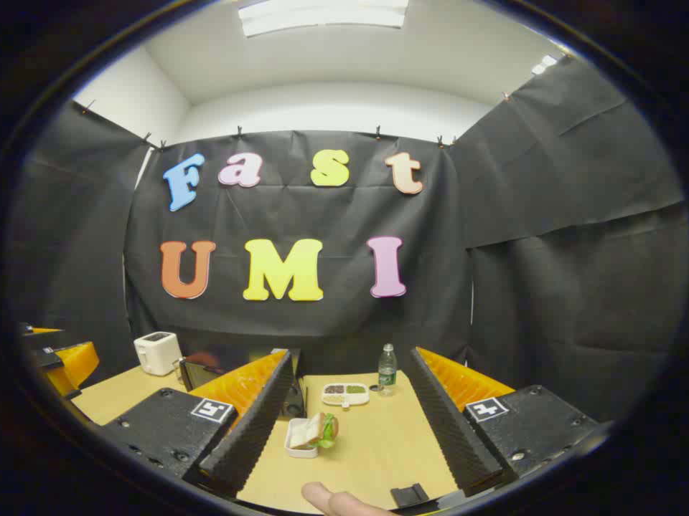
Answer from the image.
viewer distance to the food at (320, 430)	34.8 cm.
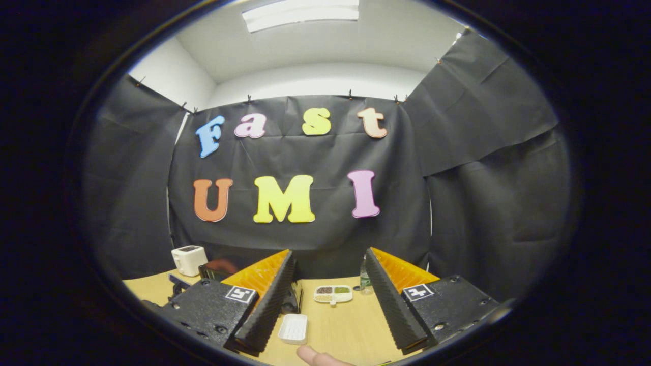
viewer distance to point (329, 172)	97.2 cm.
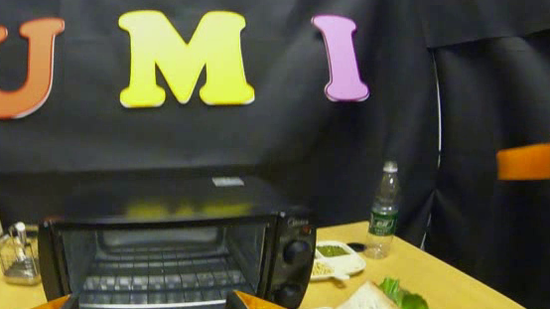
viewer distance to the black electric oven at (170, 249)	50.4 cm.
